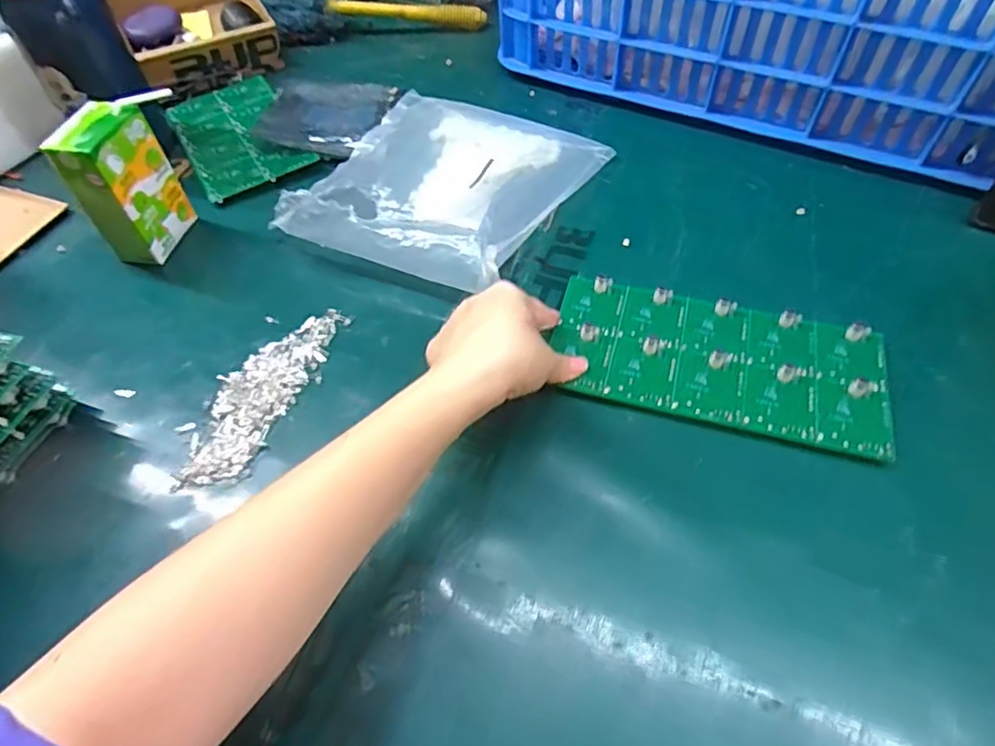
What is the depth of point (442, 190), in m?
0.52
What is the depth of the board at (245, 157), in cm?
61.5
